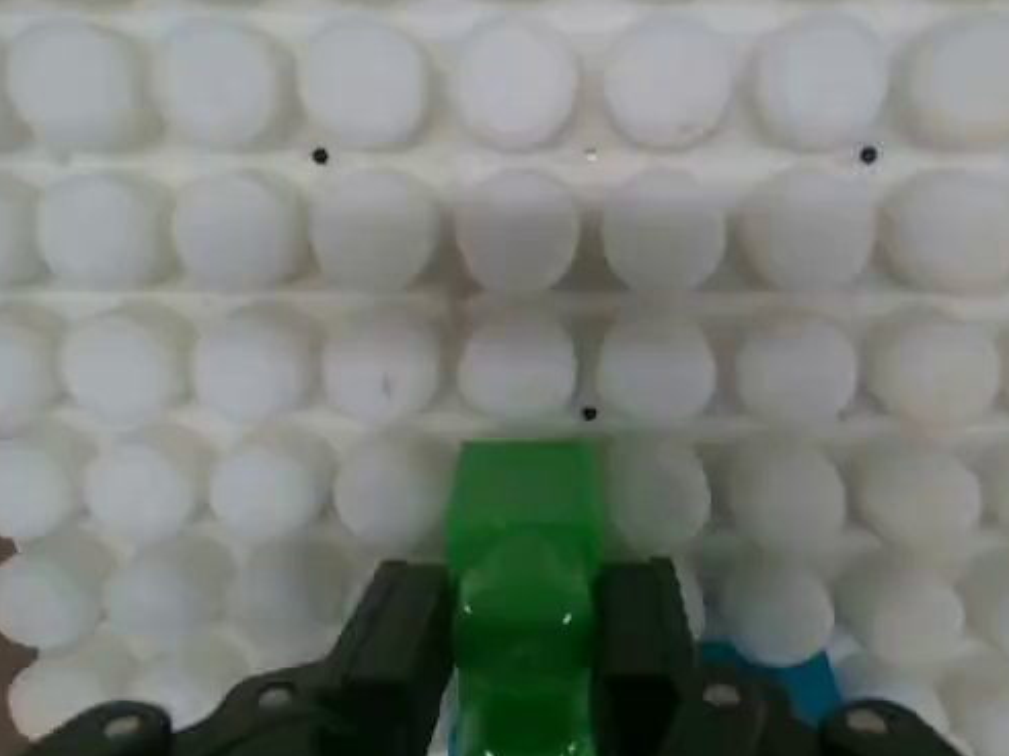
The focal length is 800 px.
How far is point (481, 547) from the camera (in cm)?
14.2
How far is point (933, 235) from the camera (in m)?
0.167
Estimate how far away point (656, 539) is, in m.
0.191
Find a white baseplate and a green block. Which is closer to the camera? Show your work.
White baseplate: at (897, 339), depth ≈ 17.7 cm
Green block: at (527, 498), depth ≈ 15.2 cm
Compare the depths: 15.2 < 17.7
Closer: green block
